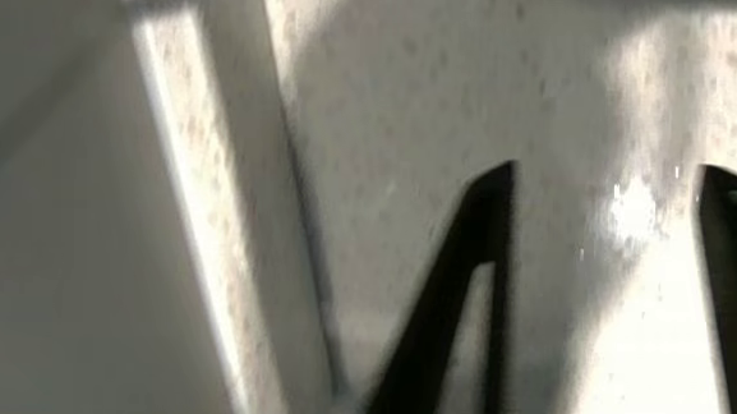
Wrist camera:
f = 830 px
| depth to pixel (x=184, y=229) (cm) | 25.5 |
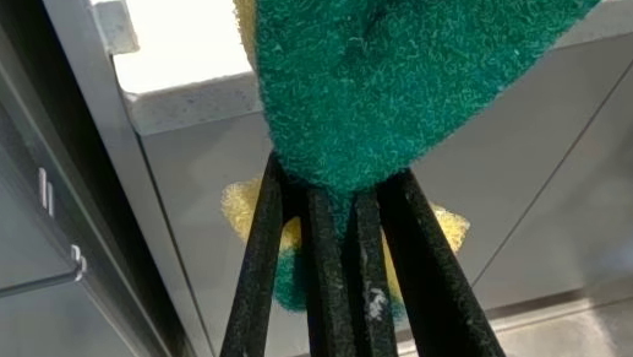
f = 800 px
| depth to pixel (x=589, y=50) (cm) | 49.7 |
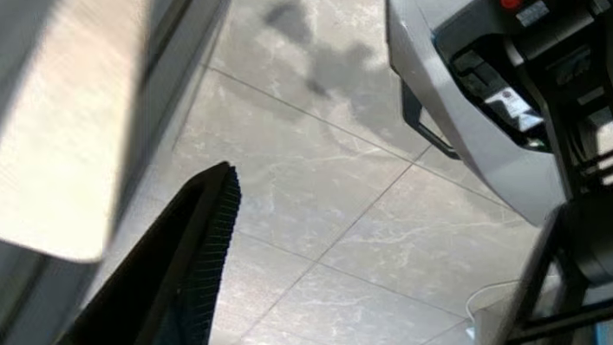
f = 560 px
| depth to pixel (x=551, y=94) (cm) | 67.1 |
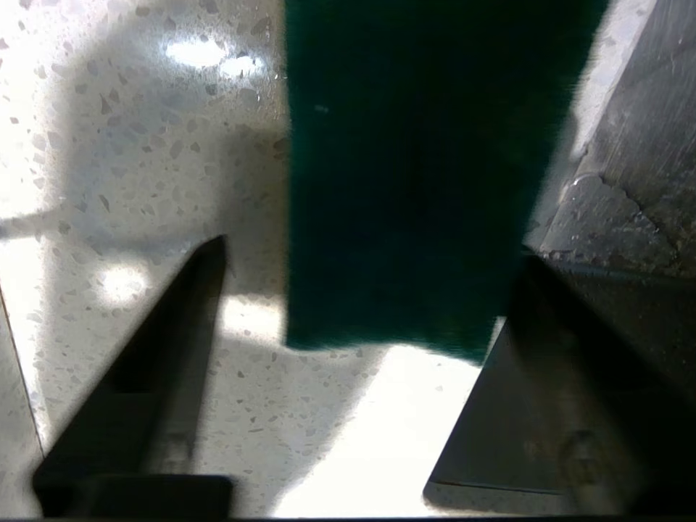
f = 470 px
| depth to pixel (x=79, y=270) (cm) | 13.9 |
